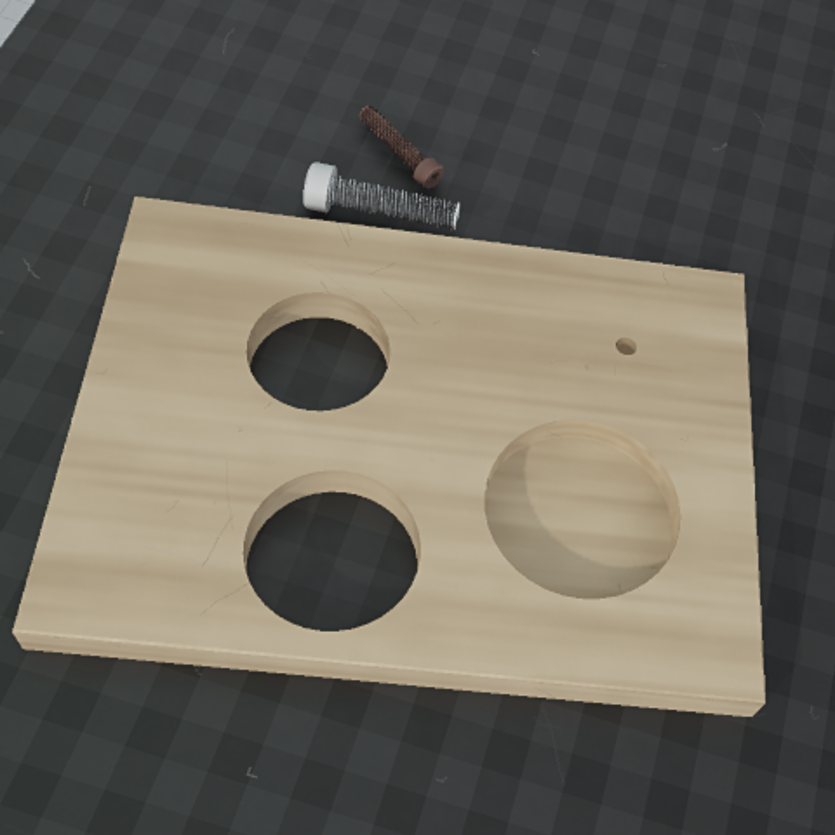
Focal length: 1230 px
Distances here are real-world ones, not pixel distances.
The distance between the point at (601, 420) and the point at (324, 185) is 3.8 inches.
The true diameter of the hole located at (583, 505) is 1.8 inches.
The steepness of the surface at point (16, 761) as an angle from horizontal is 0 deg.
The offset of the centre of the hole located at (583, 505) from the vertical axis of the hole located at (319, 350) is 2.9 inches.
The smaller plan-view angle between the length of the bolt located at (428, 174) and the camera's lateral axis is 50 deg.
